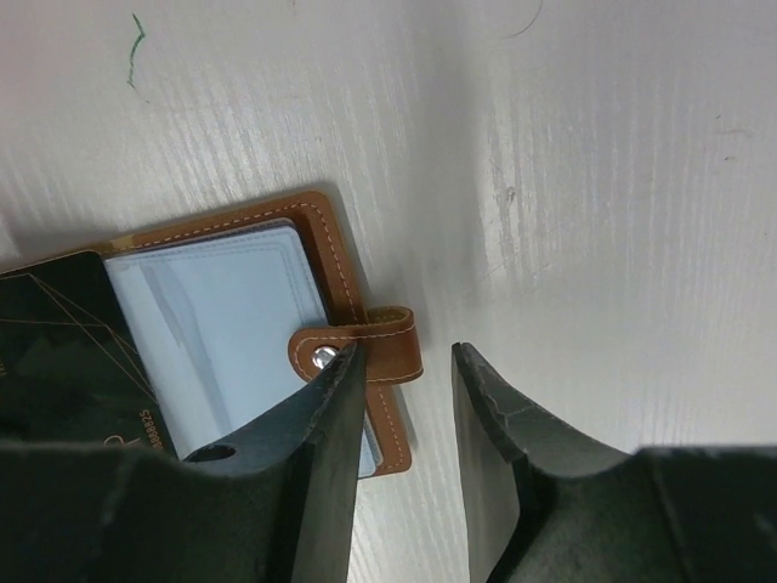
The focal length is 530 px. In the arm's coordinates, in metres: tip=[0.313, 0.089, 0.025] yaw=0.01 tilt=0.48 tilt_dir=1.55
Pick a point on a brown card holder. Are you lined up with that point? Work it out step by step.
Brown card holder: pixel (381, 327)
Spot straight below the gripper: (406, 347)
Gap right in the picture ≈ -0.007 m
Gap up in the picture ≈ 0.006 m
Picture right, in the arm's axes = (cos(yaw), sin(yaw)) = (cos(0.01), sin(0.01)) = (1.000, 0.010)
Picture up, in the arm's axes = (-sin(yaw), cos(yaw)) = (-0.010, 1.000)
Move = gap right × picture right + gap up × picture up = -0.007 × (1.000, 0.010) + 0.006 × (-0.010, 1.000) = (-0.007, 0.006) m
Goal = tip + move = (0.313, 0.089) + (-0.007, 0.006) = (0.306, 0.095) m
Length of the move = √((-0.007)² + 0.006²) = 0.009 m
Lined up (within 0.02 m)? 0.009 < 0.02, so yes
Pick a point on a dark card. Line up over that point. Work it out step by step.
Dark card: pixel (20, 361)
Spot straight below the gripper: (406, 347)
Gap right in the picture ≈ -0.111 m
Gap up in the picture ≈ -0.003 m
Picture right, in the arm's axes = (cos(yaw), sin(yaw)) = (cos(0.01), sin(0.01)) = (1.000, 0.010)
Picture up, in the arm's axes = (-sin(yaw), cos(yaw)) = (-0.010, 1.000)
Move = gap right × picture right + gap up × picture up = -0.111 × (1.000, 0.010) + (-0.003) × (-0.010, 1.000) = (-0.111, -0.004) m
Goal = tip + move = (0.313, 0.089) + (-0.111, -0.004) = (0.202, 0.085) m
Length of the move = √((-0.111)² + (-0.004)²) = 0.111 m
Already lined up (within 0.02 m)? 0.111 ≥ 0.02, so no
